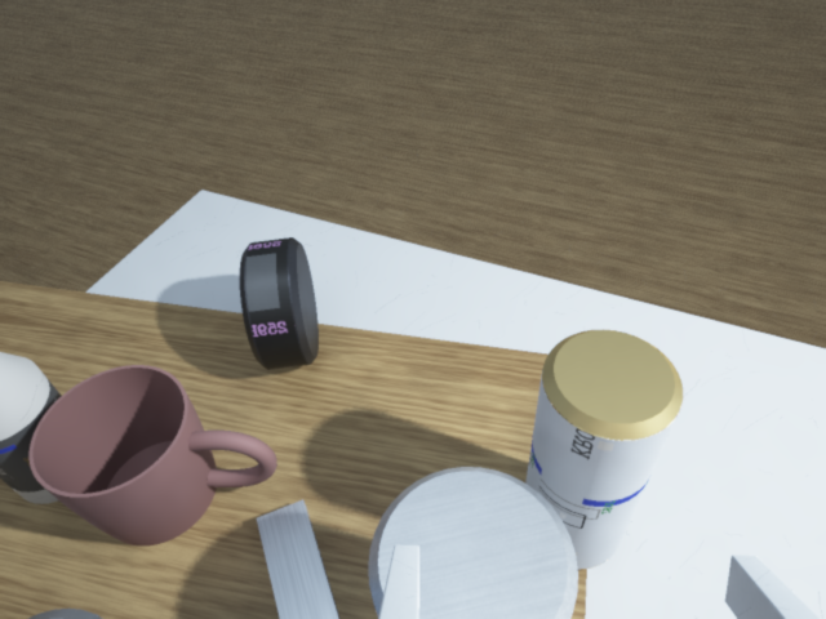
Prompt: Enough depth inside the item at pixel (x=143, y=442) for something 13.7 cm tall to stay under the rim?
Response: no

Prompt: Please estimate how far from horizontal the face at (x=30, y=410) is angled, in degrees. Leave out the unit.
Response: 89

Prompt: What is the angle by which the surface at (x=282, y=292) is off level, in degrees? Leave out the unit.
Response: 36

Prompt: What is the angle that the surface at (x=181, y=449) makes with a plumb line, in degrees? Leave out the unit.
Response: 0

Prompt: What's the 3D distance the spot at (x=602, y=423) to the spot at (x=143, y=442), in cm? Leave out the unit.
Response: 28.5

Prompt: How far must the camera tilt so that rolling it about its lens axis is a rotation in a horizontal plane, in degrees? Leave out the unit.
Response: 44

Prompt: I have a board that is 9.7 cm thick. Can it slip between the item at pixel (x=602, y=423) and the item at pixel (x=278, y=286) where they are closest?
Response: yes

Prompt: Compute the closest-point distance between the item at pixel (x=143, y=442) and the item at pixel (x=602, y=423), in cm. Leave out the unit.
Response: 13.2

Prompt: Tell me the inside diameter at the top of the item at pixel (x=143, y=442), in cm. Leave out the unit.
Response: 7.5

